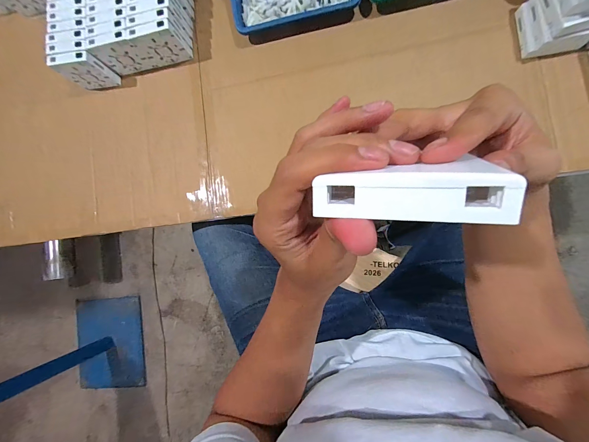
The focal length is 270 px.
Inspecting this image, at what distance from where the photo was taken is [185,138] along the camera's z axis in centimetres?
56.1

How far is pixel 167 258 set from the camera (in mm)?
1354

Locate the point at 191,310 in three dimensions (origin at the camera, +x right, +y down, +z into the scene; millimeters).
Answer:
(-507, 438, 1300)

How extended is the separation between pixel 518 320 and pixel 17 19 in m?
1.141

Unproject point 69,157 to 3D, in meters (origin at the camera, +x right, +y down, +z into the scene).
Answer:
(-0.518, -0.146, 0.612)

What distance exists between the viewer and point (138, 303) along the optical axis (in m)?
1.366

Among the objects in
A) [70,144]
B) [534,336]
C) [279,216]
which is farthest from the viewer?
[70,144]

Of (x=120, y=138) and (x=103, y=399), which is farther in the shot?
(x=103, y=399)

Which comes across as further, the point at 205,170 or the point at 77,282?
the point at 77,282

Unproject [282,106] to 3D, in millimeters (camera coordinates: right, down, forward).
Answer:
(-25, -230, 534)

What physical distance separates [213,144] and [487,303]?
1.706 feet

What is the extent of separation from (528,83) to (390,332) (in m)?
0.481

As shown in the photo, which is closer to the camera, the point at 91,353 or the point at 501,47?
the point at 501,47

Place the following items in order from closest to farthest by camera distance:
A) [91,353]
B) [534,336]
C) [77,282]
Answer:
[534,336], [91,353], [77,282]

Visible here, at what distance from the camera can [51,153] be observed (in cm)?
62.3

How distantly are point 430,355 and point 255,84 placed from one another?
562mm

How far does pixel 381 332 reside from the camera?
382 mm

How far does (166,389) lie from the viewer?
1.300 meters

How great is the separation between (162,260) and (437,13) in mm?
1413

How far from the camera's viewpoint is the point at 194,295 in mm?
1301

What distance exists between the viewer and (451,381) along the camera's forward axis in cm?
31.1

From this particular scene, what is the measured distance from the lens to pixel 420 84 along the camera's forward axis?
49.9 centimetres

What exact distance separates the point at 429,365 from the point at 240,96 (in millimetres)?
563
